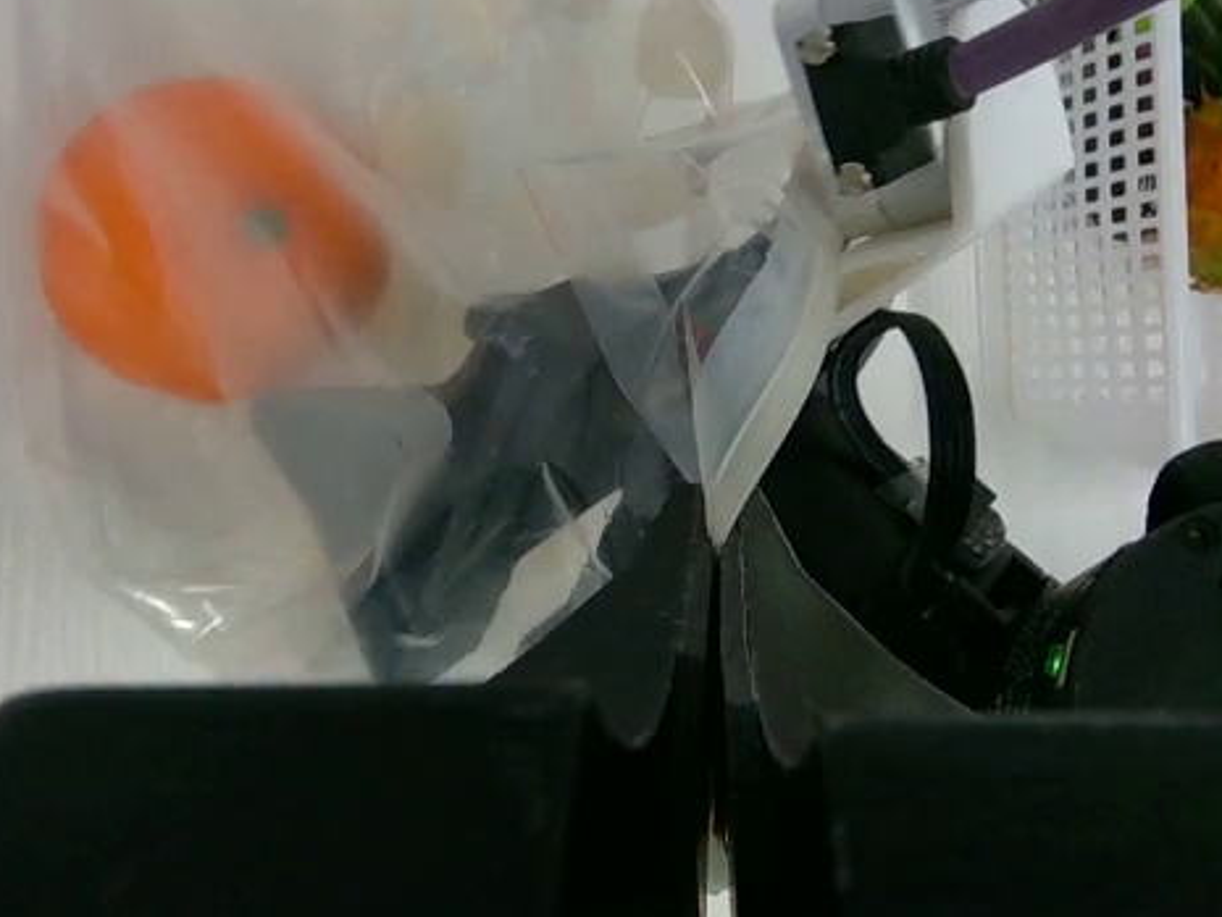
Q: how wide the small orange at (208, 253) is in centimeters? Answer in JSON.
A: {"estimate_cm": 7.9}
